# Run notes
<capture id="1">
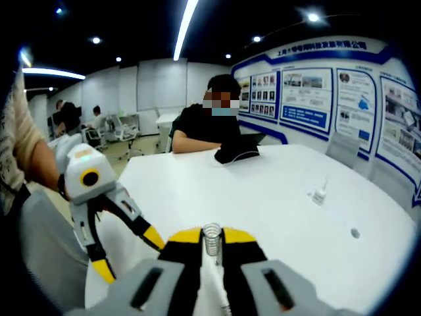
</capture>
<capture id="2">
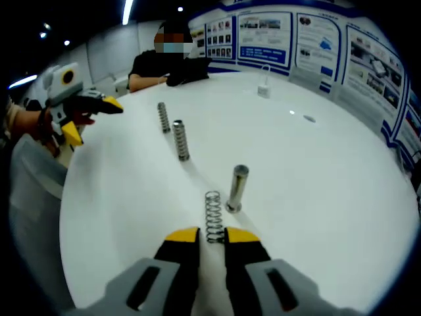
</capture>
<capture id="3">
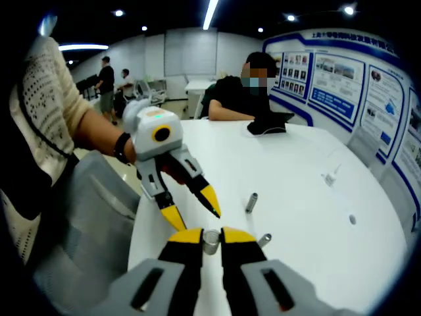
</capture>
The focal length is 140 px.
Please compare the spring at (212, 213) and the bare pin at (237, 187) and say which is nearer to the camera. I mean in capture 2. the bare pin
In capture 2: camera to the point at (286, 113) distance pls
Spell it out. one foot
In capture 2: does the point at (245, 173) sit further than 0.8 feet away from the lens no
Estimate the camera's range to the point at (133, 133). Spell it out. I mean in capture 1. seven feet
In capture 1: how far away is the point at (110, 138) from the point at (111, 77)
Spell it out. seven feet
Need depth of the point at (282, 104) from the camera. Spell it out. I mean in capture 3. ten feet
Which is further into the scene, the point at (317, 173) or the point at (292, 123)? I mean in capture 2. the point at (292, 123)
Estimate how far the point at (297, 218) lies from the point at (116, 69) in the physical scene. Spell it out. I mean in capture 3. nineteen feet
